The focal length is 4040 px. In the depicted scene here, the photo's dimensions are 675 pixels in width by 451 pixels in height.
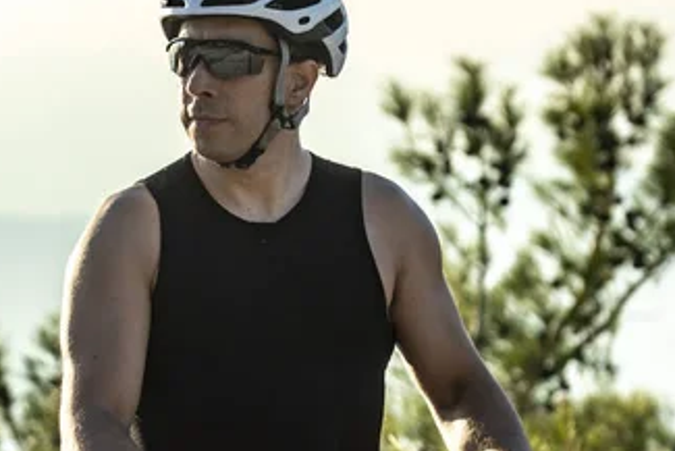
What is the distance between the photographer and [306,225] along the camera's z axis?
6409mm

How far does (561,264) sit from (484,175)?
951 millimetres

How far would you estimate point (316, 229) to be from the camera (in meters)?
6.42

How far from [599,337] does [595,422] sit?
581cm

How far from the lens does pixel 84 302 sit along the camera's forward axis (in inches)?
241

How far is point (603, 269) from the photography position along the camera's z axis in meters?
32.5

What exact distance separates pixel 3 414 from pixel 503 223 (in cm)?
432

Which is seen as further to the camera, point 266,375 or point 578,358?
point 578,358

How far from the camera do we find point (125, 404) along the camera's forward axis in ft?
20.0

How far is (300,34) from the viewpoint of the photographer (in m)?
6.43

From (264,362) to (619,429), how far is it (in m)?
34.5

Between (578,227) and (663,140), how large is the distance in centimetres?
105

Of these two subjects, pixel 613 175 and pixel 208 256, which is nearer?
pixel 208 256

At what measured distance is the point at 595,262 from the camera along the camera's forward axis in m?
32.3

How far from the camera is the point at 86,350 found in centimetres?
604

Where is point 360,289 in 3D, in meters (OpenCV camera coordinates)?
(0.04, 0.10, 6.39)

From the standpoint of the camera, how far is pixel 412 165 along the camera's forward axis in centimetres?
3241

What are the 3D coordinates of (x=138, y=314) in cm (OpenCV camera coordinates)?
(-30, 14, 614)

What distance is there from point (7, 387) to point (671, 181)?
223 inches

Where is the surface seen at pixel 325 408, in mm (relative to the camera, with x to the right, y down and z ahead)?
(-19, 282, 6234)
